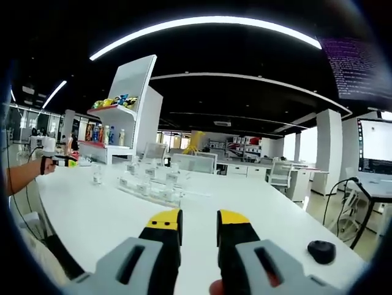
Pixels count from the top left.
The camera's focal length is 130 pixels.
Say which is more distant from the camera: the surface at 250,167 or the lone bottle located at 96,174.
the surface at 250,167

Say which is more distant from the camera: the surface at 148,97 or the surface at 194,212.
the surface at 148,97

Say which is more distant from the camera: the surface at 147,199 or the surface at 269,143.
the surface at 269,143

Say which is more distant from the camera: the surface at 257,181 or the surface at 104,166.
the surface at 257,181

